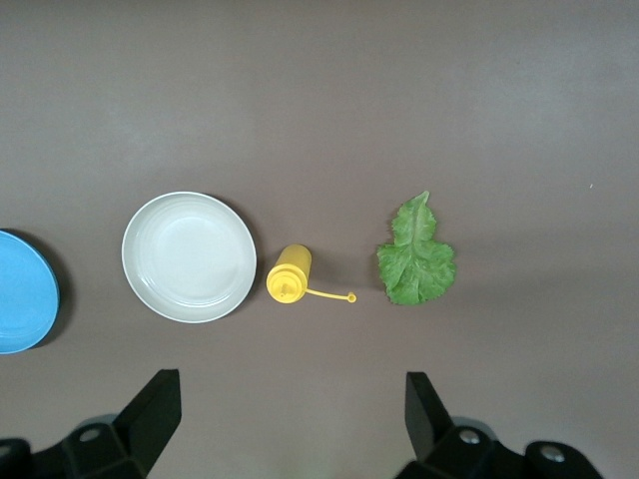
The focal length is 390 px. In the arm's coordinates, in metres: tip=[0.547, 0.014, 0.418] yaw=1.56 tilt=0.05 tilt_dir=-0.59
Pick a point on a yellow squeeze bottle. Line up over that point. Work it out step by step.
Yellow squeeze bottle: at (287, 281)
Going straight down, the gripper lands at: (319, 237)
Gap right in the image ~ -0.034 m
Gap up in the image ~ -0.027 m
Image right, in the arm's axes = (cos(yaw), sin(yaw)) = (cos(1.56), sin(1.56)) = (0.011, 1.000)
Image up, in the arm's axes = (-sin(yaw), cos(yaw)) = (-1.000, 0.011)
Move = gap right * image right + gap up * image up = -0.034 * (0.011, 1.000) + (-0.027) * (-1.000, 0.011) = (0.027, -0.034) m
Target = tip + move = (0.547, 0.014) + (0.027, -0.034) = (0.574, -0.020) m
Distance to move = sqrt(0.027**2 + (-0.034)**2) = 0.043 m
Lined up before moving (within 0.02 m)? 0.043 >= 0.02, so no
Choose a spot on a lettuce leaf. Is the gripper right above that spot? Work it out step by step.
Lettuce leaf: at (417, 269)
Going straight down, the gripper lands at: (319, 237)
Gap right in the image ~ 0.146 m
Gap up in the image ~ -0.048 m
Image right, in the arm's axes = (cos(yaw), sin(yaw)) = (cos(1.56), sin(1.56)) = (0.011, 1.000)
Image up, in the arm's axes = (-sin(yaw), cos(yaw)) = (-1.000, 0.011)
Move = gap right * image right + gap up * image up = 0.146 * (0.011, 1.000) + (-0.048) * (-1.000, 0.011) = (0.050, 0.145) m
Target = tip + move = (0.547, 0.014) + (0.050, 0.145) = (0.597, 0.159) m
Distance to move = sqrt(0.050**2 + 0.145**2) = 0.153 m
Lined up (within 0.02 m)? 0.153 >= 0.02, so no
